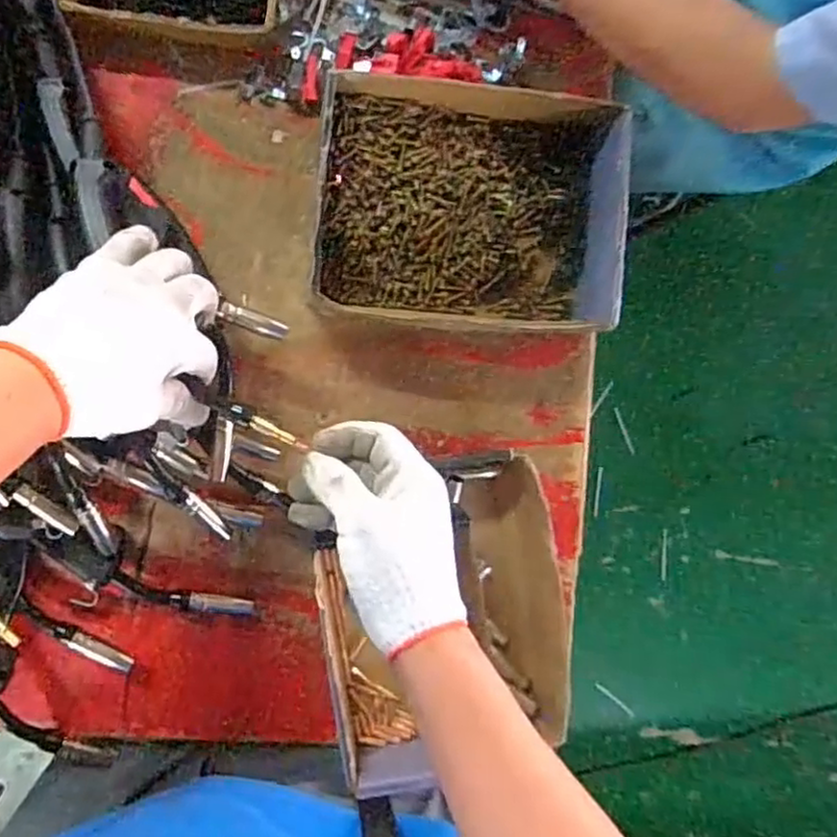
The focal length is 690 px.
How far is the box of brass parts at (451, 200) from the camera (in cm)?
57.2
